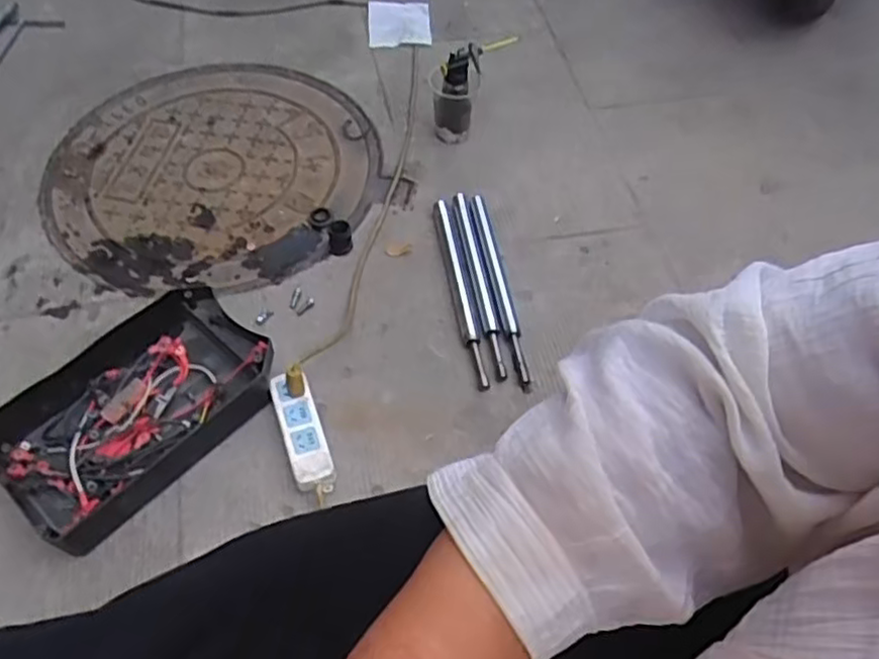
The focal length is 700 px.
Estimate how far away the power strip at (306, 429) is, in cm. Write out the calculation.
Endpoints: (282, 373), (321, 501)
Physical size ≈ 18.4 cm
Size in the image = √((321 - 282)² + (501 - 373)²) = 134 px
Depth = focal length × physical size / size in the image = 700 × 18.4 / 134 = 96.1 cm
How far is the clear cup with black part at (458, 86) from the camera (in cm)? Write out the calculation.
Endpoints: (467, 43), (452, 144)
Physical size ≈ 18.6 cm
Size in the image = √((467 - 452)² + (144 - 43)²) = 102 px
Depth = focal length × physical size / size in the image = 700 × 18.6 / 102 = 127.6 cm
